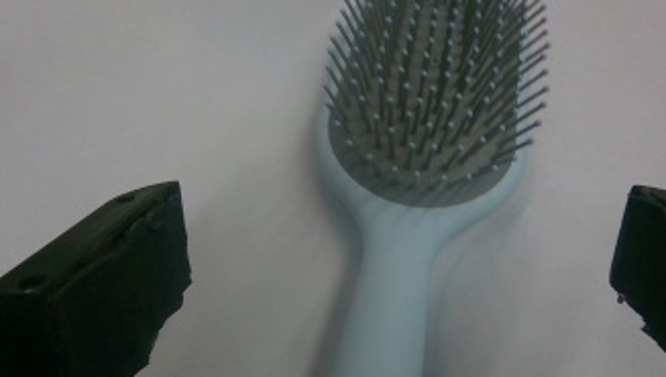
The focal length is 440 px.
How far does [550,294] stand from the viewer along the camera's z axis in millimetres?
136

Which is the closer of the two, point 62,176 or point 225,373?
point 225,373

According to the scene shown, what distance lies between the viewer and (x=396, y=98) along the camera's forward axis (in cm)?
13.4

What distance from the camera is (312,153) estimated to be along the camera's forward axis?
16.3cm

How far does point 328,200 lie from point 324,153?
0.02 m

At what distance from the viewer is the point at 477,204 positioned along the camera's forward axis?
0.425 feet

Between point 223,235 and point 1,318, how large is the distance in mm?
91

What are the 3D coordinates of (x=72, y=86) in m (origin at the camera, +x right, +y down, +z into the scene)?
(-0.104, -0.041, 0.182)

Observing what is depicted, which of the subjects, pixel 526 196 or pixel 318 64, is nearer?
pixel 526 196

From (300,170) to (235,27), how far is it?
0.257ft

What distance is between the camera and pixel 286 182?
158 mm

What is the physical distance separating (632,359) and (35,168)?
20.9 cm

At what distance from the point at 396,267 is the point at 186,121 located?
0.10m

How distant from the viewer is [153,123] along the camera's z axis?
0.565ft

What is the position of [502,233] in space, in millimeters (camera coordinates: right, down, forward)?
(57, 15, 146)

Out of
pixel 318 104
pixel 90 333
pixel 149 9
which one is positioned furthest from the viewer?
pixel 149 9

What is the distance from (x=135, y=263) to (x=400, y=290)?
0.226 feet

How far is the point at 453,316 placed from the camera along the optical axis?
0.14 metres

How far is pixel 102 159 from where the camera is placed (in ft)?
0.54

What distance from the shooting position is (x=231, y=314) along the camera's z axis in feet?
0.45

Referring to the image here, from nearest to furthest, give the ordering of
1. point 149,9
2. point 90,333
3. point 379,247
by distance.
1. point 90,333
2. point 379,247
3. point 149,9

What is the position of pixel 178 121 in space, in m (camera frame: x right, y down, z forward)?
(-0.059, -0.026, 0.172)

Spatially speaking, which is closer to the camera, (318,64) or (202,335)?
(202,335)
